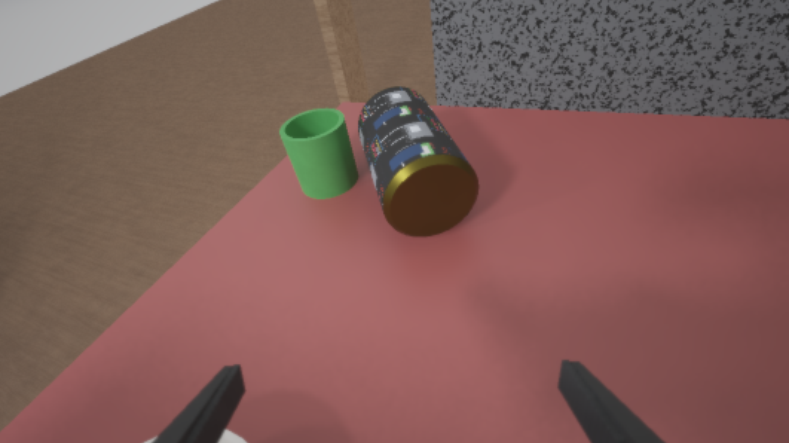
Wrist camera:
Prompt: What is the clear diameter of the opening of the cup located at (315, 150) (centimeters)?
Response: 4.6

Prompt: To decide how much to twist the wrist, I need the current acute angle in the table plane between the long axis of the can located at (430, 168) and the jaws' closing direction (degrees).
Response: 78

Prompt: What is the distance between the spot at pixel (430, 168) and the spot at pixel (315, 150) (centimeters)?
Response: 10.8

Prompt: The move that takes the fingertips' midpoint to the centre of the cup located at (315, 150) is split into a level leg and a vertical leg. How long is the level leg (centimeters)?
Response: 24.7

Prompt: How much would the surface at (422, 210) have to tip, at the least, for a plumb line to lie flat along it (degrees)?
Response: 0

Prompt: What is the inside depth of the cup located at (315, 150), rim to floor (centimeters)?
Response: 5.4

